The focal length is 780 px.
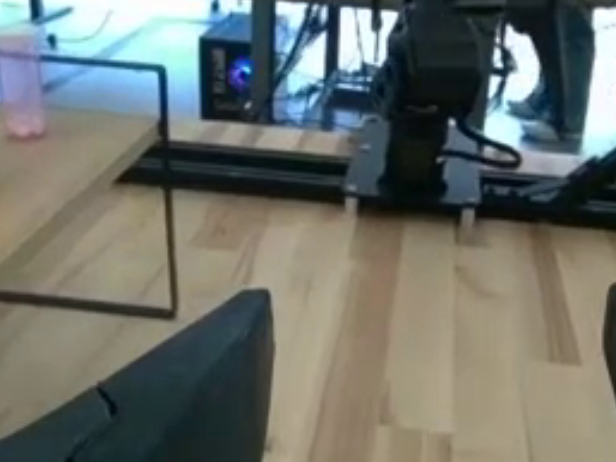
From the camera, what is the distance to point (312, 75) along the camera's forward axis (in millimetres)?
3021

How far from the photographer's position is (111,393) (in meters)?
0.076

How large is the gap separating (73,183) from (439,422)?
25.2 cm

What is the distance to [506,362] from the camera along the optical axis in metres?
0.523

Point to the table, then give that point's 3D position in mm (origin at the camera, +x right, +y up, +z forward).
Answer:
[552, 300], at (191, -54, 597)

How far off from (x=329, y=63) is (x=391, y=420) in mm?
2631

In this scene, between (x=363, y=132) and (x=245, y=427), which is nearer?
(x=245, y=427)

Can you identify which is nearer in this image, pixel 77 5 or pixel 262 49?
pixel 262 49

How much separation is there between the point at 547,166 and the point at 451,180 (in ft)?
0.434

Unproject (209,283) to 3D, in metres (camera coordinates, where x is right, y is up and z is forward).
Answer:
(-0.074, -0.040, 0.607)

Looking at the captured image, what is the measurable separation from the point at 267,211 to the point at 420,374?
264mm

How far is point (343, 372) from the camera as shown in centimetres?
51.2

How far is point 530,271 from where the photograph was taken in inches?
24.97

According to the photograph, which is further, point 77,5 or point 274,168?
point 77,5

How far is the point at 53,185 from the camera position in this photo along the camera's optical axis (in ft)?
1.317

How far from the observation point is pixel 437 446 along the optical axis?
1.482 feet

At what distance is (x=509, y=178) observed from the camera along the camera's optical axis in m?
0.756

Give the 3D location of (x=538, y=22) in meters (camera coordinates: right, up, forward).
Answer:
(0.135, 0.123, 0.441)
